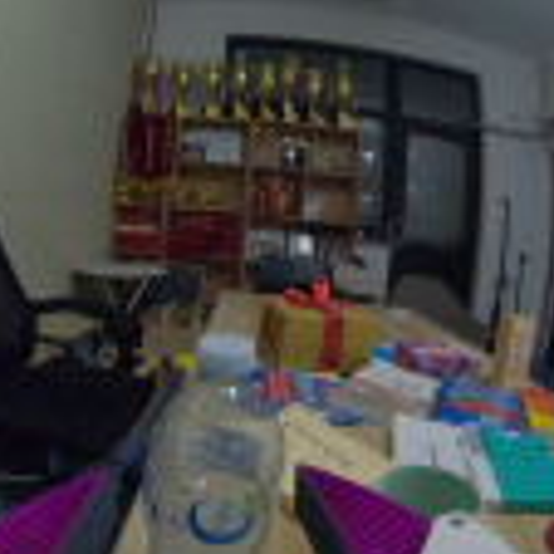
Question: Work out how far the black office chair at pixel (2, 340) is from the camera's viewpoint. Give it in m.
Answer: 1.17m

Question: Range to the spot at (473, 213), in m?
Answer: 3.65m

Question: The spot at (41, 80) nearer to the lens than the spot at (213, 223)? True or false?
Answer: true

